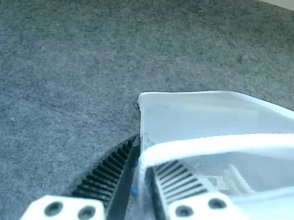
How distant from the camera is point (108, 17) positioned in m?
0.321

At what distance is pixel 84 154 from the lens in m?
0.254

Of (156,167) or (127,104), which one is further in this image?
(127,104)

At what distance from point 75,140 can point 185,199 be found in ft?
0.679

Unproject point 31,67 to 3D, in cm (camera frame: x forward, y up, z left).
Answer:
(27.9, 5.5, 15.5)

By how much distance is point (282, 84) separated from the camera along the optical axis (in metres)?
0.325

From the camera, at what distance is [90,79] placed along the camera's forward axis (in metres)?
0.285

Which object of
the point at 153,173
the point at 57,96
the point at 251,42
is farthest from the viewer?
the point at 251,42

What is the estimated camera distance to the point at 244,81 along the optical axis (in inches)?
12.49

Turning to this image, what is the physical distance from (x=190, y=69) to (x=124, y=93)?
107mm

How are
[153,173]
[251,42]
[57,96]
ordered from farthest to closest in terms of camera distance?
[251,42]
[57,96]
[153,173]

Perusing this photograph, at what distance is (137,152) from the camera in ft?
0.409

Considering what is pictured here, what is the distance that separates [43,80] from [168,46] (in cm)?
18.4

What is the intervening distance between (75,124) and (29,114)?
0.189ft

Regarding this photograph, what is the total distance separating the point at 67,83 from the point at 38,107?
46mm

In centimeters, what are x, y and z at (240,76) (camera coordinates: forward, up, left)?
(31.9, 4.9, -14.2)

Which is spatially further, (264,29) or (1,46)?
(264,29)

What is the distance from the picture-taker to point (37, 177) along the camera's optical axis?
9.42 inches

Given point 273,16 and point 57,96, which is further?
point 273,16

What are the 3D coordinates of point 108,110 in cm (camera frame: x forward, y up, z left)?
(27.5, -0.3, 5.2)

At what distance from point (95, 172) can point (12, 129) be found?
20.9 cm

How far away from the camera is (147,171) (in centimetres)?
10.3

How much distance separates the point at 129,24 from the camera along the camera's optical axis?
32.2 centimetres
